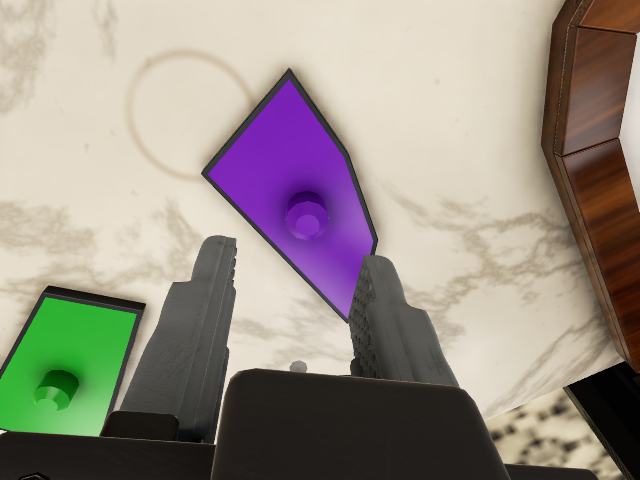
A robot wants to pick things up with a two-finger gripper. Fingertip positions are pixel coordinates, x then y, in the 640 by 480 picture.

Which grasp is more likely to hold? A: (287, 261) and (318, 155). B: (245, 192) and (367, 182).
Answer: A

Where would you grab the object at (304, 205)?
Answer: [[266, 215], [348, 209]]

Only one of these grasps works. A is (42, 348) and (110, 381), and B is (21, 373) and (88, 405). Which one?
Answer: B

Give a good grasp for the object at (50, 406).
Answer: [[8, 359], [107, 408]]

